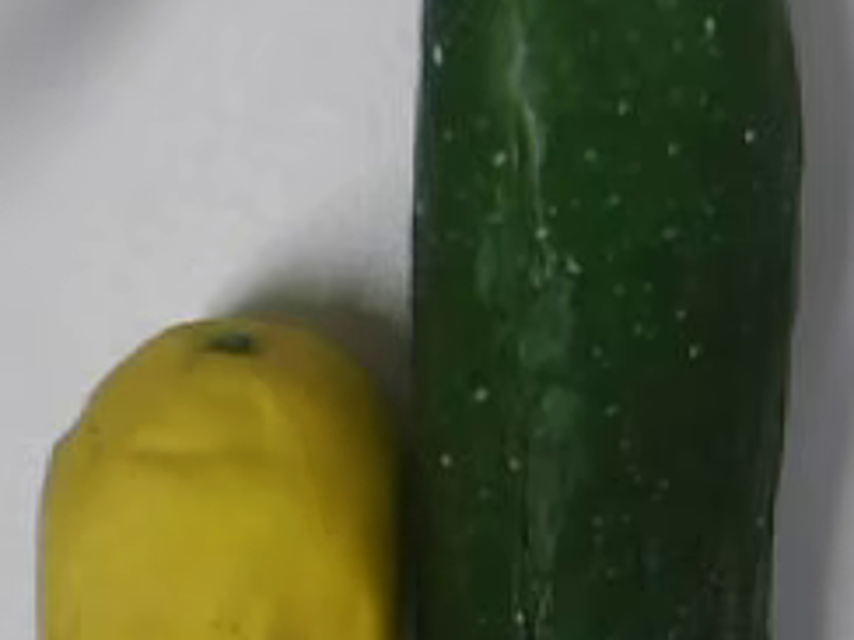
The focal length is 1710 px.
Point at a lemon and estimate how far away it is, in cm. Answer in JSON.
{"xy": [222, 589], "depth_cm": 19.0}
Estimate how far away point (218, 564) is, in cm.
19.0
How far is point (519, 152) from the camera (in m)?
0.172
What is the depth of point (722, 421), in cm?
18.1
